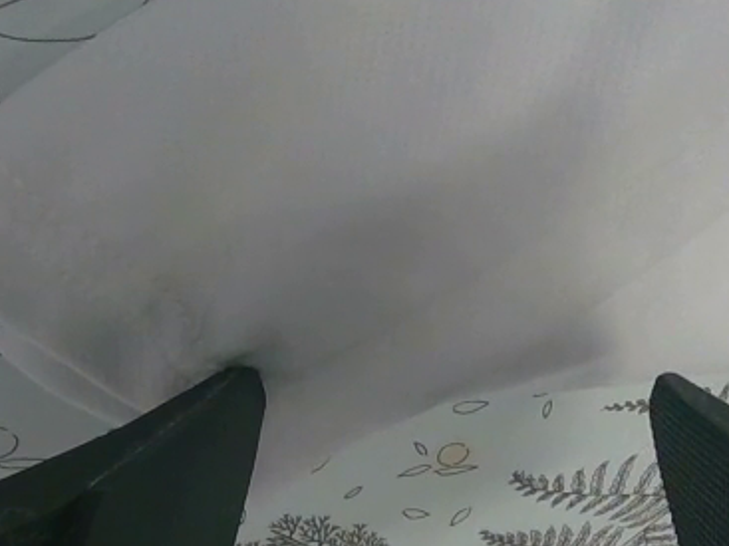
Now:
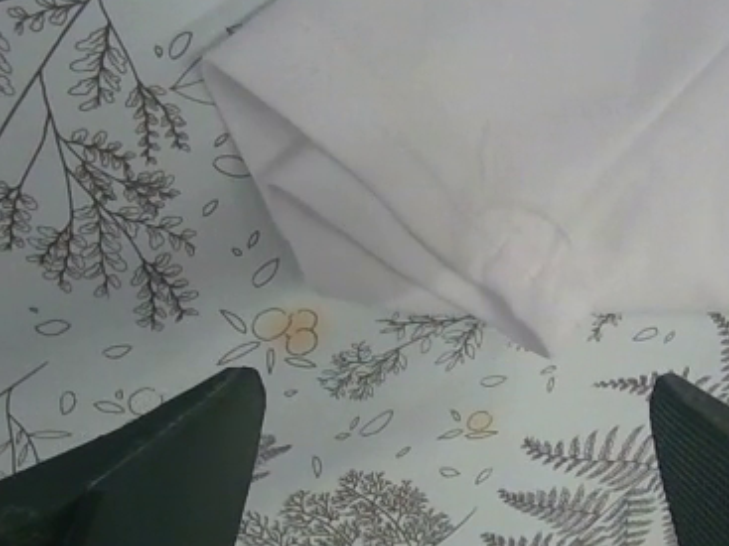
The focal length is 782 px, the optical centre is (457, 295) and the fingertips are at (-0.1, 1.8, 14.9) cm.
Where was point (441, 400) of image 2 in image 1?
[401, 431]
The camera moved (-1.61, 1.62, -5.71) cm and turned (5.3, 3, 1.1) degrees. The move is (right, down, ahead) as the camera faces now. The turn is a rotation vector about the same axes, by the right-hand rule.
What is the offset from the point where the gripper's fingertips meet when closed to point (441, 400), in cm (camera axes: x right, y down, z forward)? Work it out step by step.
Same point in image 1: (401, 431)
Lens distortion: small
With the camera's turn undone = (401, 431) rotated by (-5.3, -3, -1.1) degrees = (361, 509)
Shift in y = 509 − 400 = 109 px
Pixels from centre = 509 − 295 = 214 px
Depth = (focal length × move down − pixels from centre × move ahead) / shift = (782 × 1.62 − 214 × (-5.71)) / 109 = (1266.84 − (-1221.94)) / 109 = 2488.78 / 109 = 22.8 cm
Right of the camera = (x − centre x) × depth / focal length = (441 − 457) × 22.8 / 782 = -0.5 cm
Down from the camera = (y − centre y) × depth / focal length = (400 − 295) × 22.8 / 782 = 3.1 cm
Offset = (right, down, depth) − fingertips = (-0.5, 3.1, 22.8) − (-0.1, 1.8, 14.9) = (-0.4, 1.3, 7.9) cm
Between the fingers? no
